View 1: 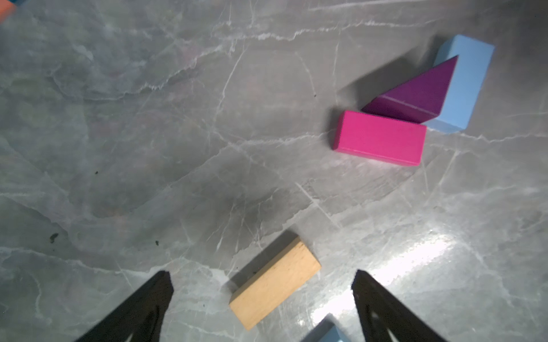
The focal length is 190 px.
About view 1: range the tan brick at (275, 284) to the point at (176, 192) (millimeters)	113
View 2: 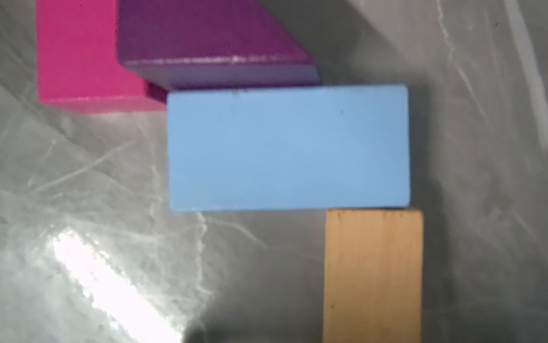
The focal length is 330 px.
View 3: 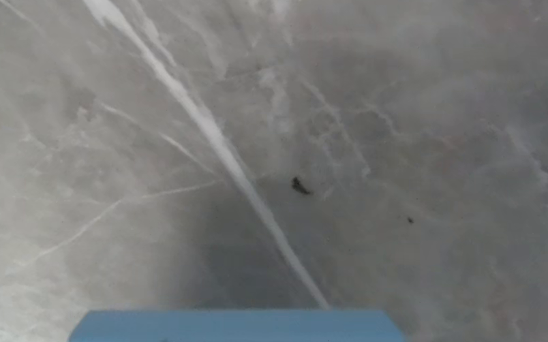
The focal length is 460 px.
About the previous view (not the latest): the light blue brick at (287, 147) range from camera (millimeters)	81
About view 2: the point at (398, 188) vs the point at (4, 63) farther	point at (4, 63)
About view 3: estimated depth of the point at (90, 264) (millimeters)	115
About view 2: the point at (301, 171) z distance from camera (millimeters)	80
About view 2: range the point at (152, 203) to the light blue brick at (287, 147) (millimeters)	45
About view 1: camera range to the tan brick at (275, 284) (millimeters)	150
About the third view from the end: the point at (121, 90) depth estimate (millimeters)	182
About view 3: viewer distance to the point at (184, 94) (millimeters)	119
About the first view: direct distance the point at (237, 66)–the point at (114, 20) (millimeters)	131
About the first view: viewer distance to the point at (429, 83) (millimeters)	134
